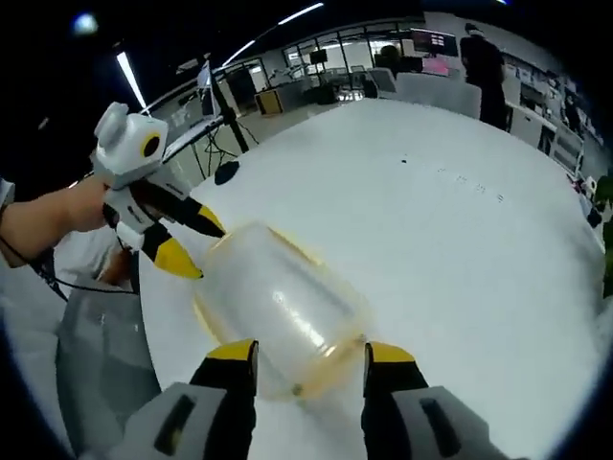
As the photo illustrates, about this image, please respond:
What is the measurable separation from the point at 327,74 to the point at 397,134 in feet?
15.567

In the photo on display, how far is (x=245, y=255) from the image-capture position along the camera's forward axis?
0.946 ft

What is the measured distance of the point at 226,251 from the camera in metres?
0.307

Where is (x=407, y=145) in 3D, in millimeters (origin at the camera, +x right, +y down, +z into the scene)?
(241, -240, 401)

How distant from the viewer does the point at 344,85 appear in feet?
11.699

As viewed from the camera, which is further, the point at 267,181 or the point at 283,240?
the point at 267,181

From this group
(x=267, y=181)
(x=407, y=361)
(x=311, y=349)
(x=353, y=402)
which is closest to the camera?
(x=407, y=361)

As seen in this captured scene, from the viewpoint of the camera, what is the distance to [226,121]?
0.650 m

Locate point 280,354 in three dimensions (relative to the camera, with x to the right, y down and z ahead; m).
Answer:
(-0.029, 0.115, 0.189)

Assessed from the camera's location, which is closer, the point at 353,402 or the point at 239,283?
the point at 353,402

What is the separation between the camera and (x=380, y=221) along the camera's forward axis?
27.5cm

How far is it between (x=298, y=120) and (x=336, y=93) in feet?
5.395

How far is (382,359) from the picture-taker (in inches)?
3.22

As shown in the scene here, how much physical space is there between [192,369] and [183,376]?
22 millimetres

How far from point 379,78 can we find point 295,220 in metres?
1.994

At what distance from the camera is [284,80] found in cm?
374.1

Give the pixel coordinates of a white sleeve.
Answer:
(6, 192)

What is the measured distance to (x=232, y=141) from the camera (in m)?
3.001
